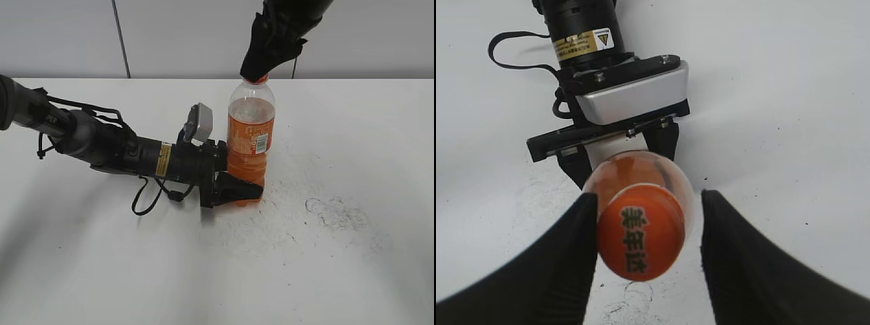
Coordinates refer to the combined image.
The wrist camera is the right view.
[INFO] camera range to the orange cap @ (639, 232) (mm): 106
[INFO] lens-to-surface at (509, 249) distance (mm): 339
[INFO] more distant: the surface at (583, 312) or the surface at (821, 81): surface at (821, 81)
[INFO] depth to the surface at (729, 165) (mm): 357
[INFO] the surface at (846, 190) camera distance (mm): 362
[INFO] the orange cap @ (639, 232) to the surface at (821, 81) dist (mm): 336
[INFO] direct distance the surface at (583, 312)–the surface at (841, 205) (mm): 345
